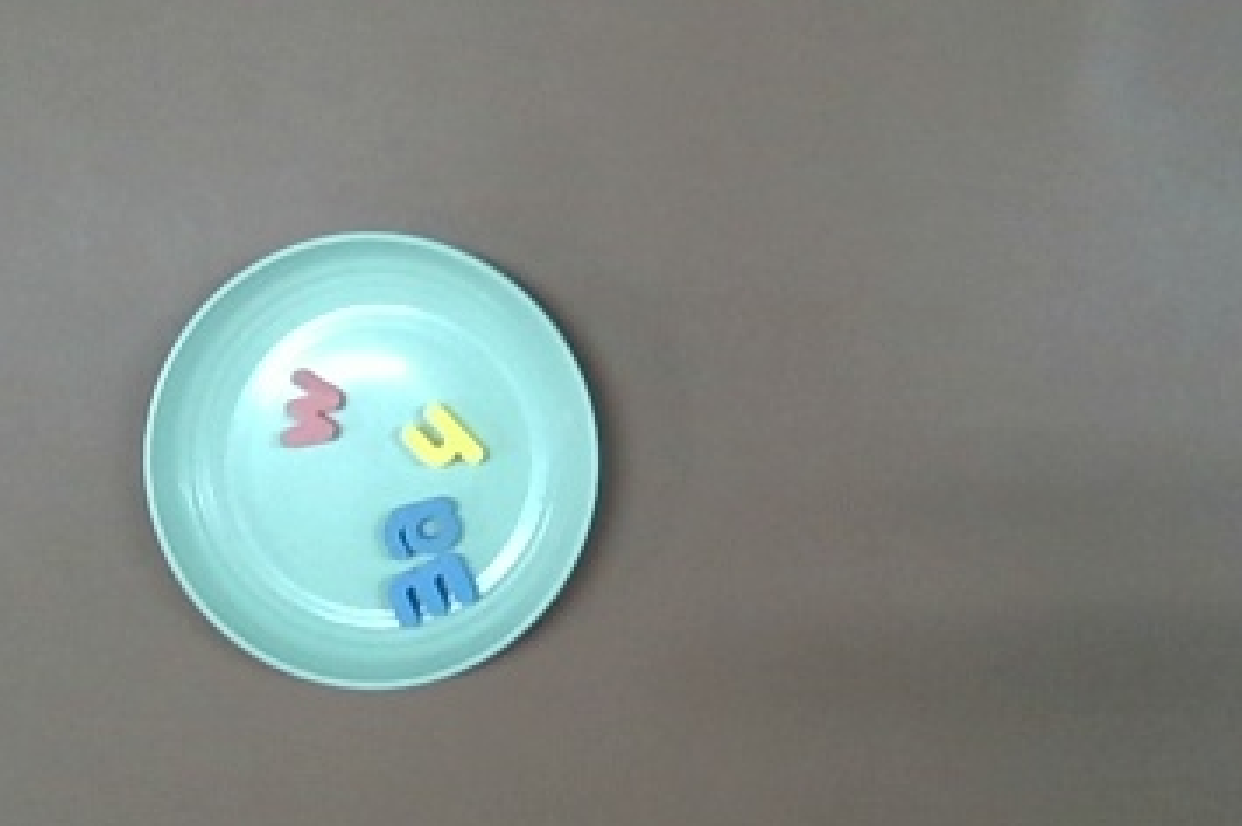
The green plate less wide than 360 mm?
Answer:
yes
